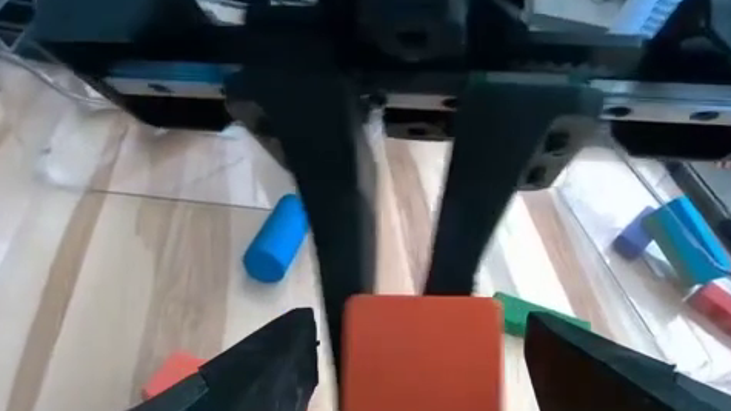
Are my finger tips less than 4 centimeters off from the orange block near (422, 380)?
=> Yes
